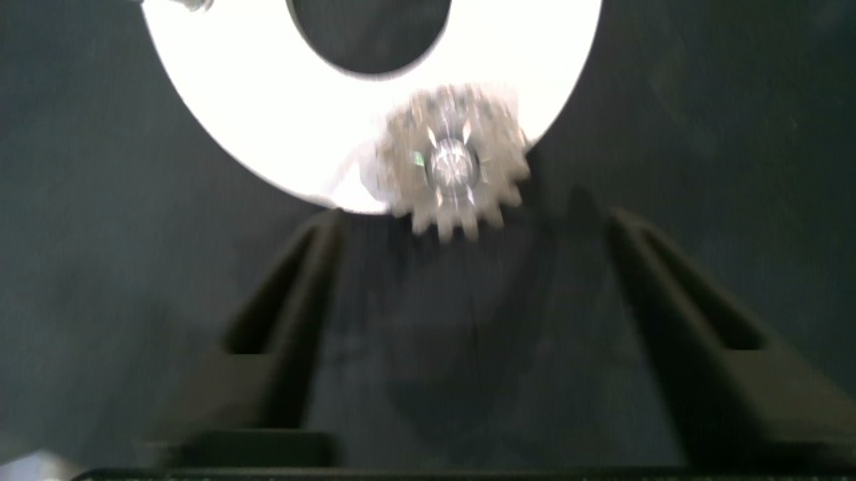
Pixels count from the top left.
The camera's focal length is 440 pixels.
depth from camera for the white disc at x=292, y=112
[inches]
5.6 in
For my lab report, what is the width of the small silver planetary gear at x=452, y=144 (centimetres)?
4.3 cm
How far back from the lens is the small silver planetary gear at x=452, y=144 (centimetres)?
12.6 cm
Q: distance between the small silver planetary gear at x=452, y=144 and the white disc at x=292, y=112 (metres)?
0.056 m
